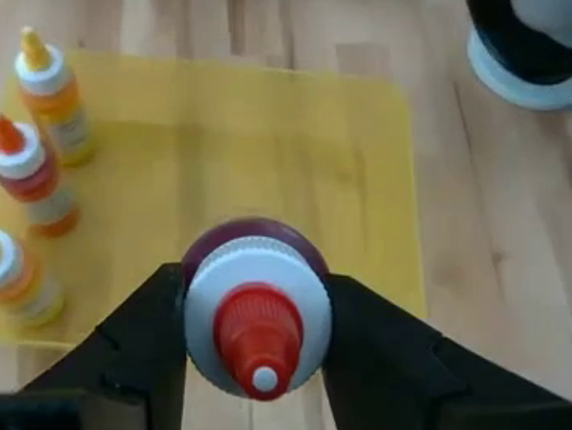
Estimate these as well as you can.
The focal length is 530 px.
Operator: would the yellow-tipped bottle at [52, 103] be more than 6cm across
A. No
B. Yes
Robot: A.
